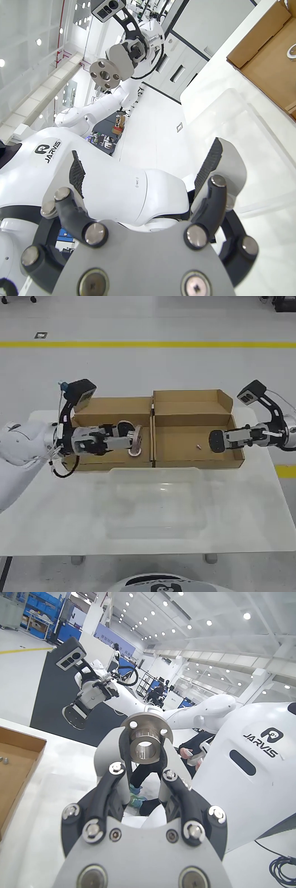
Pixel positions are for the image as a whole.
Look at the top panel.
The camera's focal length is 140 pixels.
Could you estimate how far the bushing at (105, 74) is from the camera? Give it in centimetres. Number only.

23

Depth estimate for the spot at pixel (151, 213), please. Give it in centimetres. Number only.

47

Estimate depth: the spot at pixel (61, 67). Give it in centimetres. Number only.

509

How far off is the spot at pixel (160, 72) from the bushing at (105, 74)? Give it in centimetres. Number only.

77

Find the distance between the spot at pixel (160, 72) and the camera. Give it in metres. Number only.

0.88

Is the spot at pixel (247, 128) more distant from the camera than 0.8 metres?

No.

